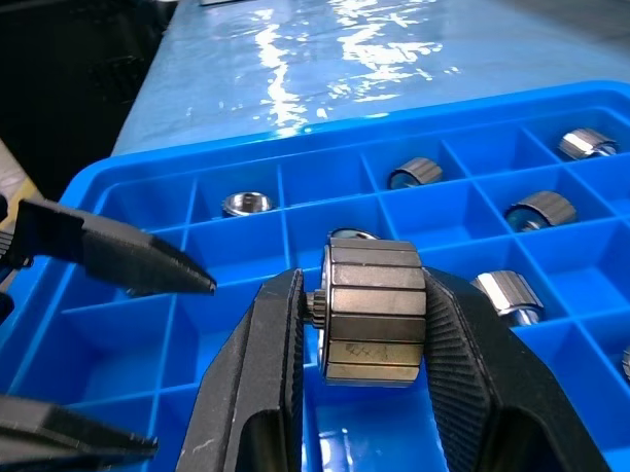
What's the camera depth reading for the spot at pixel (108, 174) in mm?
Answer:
The spot at pixel (108, 174) lies at roughly 224 millimeters from the camera.
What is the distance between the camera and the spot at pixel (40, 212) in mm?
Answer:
The spot at pixel (40, 212) lies at roughly 141 millimeters from the camera.
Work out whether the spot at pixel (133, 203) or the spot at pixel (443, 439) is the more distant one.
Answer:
Comparing the spot at pixel (133, 203) with the spot at pixel (443, 439), the object at greater depth is the spot at pixel (133, 203).
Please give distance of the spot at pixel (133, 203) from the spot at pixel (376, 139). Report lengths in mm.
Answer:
The spot at pixel (133, 203) and the spot at pixel (376, 139) sit about 145 millimeters from each other.
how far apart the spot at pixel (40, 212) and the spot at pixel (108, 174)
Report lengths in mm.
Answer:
The segment joining the spot at pixel (40, 212) and the spot at pixel (108, 174) has a length of 88 millimeters.
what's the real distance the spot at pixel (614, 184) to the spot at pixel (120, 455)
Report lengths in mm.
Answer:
The straight-line distance between the spot at pixel (614, 184) and the spot at pixel (120, 455) is 254 millimeters.
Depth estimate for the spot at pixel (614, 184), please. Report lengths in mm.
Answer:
In camera coordinates, the spot at pixel (614, 184) has a depth of 218 millimeters.
